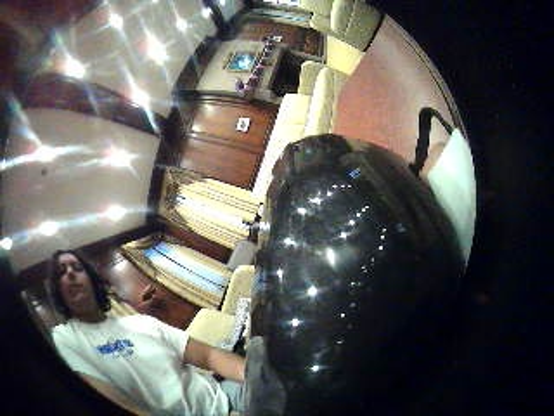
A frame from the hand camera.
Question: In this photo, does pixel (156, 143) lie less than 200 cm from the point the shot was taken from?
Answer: no

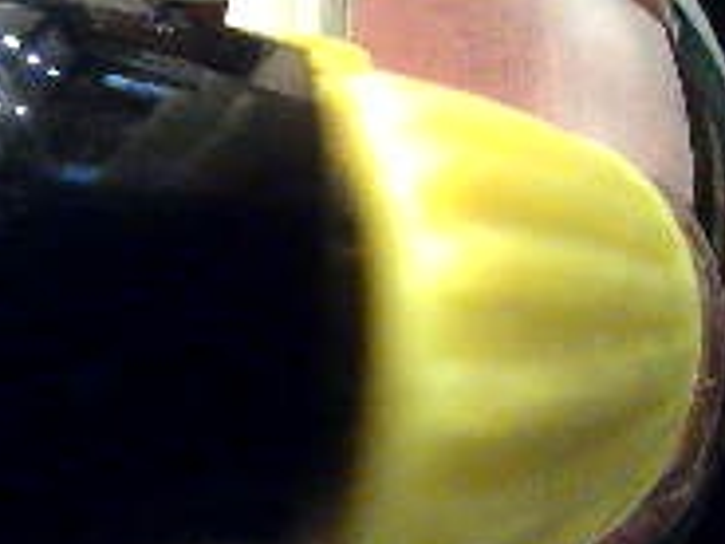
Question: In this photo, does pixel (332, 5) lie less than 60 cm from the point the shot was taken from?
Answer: no

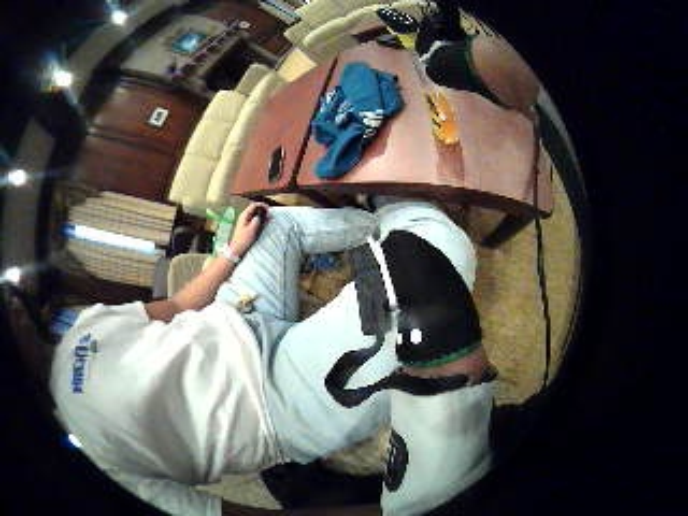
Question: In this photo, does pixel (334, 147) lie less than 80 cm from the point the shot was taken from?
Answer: yes

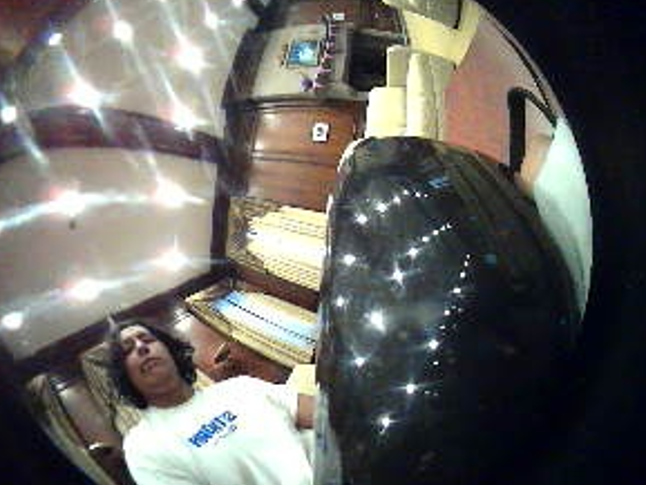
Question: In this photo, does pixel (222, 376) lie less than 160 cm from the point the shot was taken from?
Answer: no

